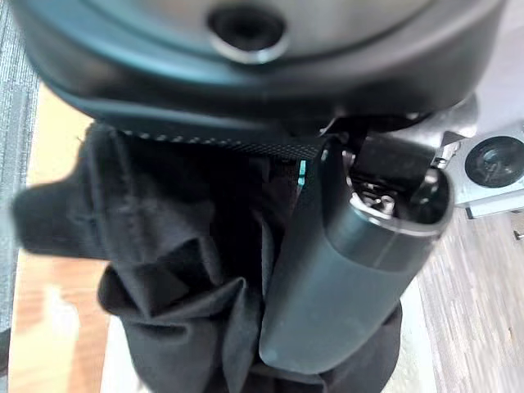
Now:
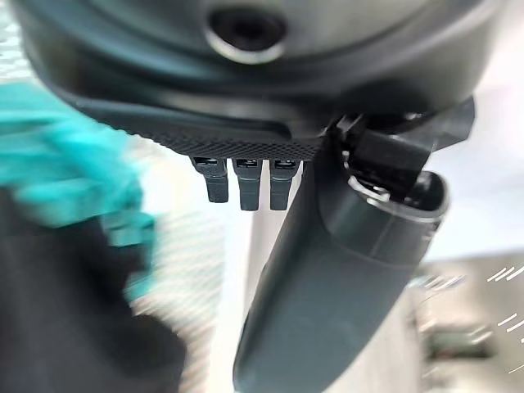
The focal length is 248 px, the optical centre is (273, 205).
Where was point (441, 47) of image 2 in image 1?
on the gripper
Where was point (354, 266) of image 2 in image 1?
on the gripper
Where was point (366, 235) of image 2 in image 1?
on the gripper
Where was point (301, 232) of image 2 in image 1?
on the gripper
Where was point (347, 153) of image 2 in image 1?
on the gripper
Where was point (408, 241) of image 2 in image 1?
on the gripper
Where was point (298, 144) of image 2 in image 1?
on the gripper
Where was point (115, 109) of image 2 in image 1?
on the gripper
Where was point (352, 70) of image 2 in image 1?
on the gripper
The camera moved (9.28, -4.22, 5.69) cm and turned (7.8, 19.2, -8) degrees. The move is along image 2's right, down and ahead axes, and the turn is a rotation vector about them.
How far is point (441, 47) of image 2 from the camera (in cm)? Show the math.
Same point in image 1: it moves with the camera, so can't triangulate
Estimated depth ≈ 4.7 cm
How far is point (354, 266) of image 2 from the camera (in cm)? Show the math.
Same point in image 1: it moves with the camera, so can't triangulate
Estimated depth ≈ 6.7 cm
